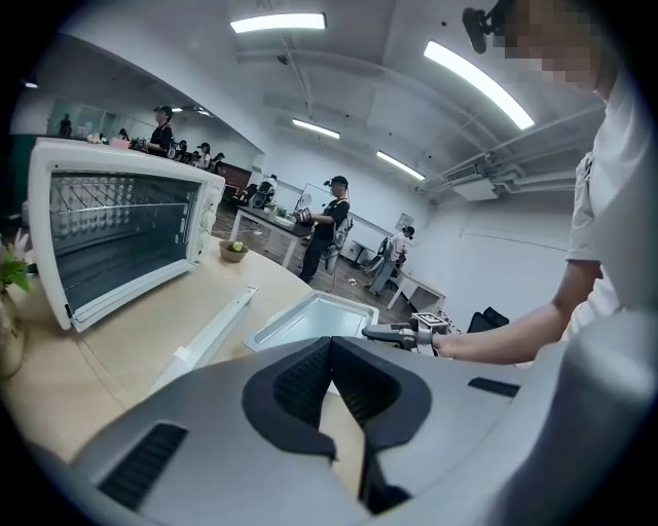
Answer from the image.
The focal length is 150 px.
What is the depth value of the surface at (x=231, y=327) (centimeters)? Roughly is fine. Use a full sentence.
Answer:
Along the camera's viewing axis, the surface at (x=231, y=327) is 27 centimeters out.
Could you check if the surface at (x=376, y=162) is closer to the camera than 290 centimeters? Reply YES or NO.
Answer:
NO.
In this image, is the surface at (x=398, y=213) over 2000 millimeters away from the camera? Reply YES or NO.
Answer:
YES.
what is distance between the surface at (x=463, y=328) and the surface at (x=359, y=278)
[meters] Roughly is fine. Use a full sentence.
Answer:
The direct distance between the surface at (x=463, y=328) and the surface at (x=359, y=278) works out to 2.46 meters.
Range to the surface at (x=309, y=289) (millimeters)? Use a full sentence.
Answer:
The range from the camera to the surface at (x=309, y=289) is 595 millimeters.
